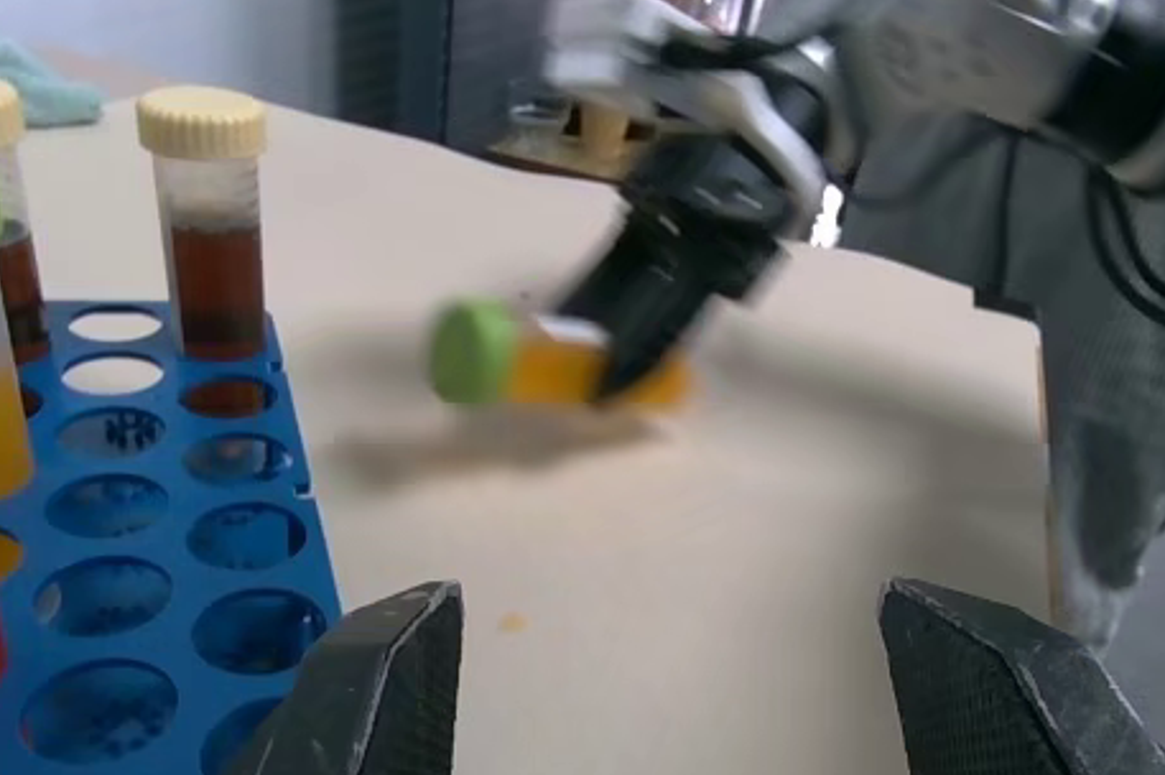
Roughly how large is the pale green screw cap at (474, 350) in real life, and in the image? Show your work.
True size ≈ 3.3 cm
Opposite edges: (474, 302), (474, 404)
Size in pixels = 404 - 302 = 102 px
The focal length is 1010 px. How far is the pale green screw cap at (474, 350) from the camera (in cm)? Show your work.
Distance = focal length × true size / size in pixels = 1010 × 3.3 / 102 = 32.7 cm
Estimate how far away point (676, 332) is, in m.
0.362
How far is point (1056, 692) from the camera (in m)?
0.071
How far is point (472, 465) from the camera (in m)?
0.358
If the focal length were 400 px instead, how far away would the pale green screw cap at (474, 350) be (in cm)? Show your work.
Distance = focal length × true size / size in pixels = 400 × 3.3 / 102 = 12.9 cm
